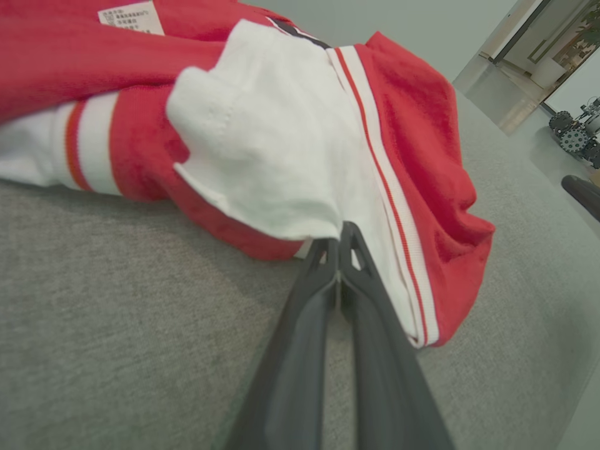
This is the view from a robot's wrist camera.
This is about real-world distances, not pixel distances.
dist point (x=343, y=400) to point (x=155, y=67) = 13.5 cm
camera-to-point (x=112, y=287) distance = 9.9 cm
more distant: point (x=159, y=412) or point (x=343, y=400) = Point (x=343, y=400)
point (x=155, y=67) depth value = 10.6 cm
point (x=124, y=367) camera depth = 9.1 cm
